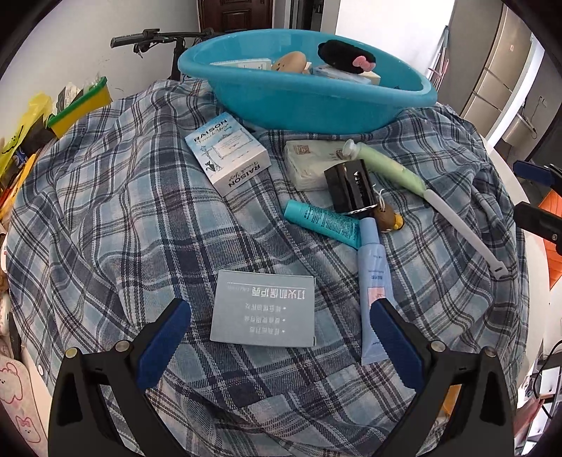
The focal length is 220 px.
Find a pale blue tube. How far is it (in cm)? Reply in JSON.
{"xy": [373, 291], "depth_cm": 14.2}
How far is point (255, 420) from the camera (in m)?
0.092
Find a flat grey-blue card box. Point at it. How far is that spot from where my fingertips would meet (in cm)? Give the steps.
Where the fingertips would meet: at (280, 293), depth ≈ 13.1 cm
Flat grey-blue card box: at (263, 313), depth ≈ 12.6 cm
Ahead = object depth - fingertip depth = 12.6 - 13.1 = -0.5 cm
Right of the fingertips ≈ -1.1 cm
Down from the fingertips ≈ 1.1 cm
Total distance = sqrt(ahead^2 + right^2 + down^2) = sqrt((-0.5)^2 + (-1.1)^2 + 1.1^2) = 1.6 cm
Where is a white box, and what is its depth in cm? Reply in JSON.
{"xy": [228, 153], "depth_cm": 18.1}
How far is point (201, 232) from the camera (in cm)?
15.5
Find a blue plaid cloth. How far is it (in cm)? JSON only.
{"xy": [115, 224], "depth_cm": 15.4}
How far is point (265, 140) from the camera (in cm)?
21.0
